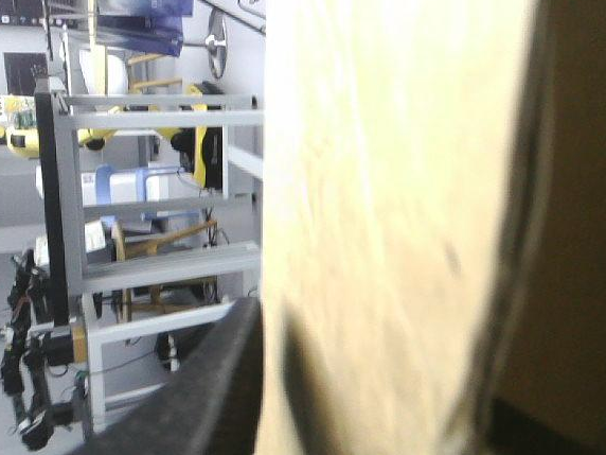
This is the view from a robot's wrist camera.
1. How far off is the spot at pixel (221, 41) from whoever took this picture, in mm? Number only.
3514
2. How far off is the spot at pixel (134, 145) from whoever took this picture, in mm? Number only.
5536
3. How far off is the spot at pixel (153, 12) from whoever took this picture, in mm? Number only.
2268
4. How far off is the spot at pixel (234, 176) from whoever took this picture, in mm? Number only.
3459
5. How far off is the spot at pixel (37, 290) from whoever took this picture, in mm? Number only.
2295
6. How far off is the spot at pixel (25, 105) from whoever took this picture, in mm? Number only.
2759
